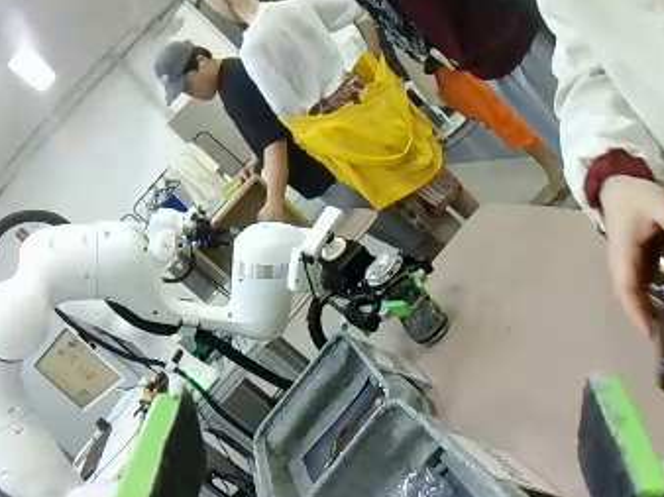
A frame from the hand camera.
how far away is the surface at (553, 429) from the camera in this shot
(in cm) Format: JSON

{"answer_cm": 63.9}

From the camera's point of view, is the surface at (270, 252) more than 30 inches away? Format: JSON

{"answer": true}

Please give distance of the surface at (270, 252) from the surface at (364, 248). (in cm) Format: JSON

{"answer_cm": 16.4}

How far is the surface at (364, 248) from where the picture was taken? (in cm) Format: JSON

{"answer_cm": 99.5}

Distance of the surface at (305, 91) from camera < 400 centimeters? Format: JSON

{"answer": true}

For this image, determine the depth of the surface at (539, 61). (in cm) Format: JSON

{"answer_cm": 197.6}

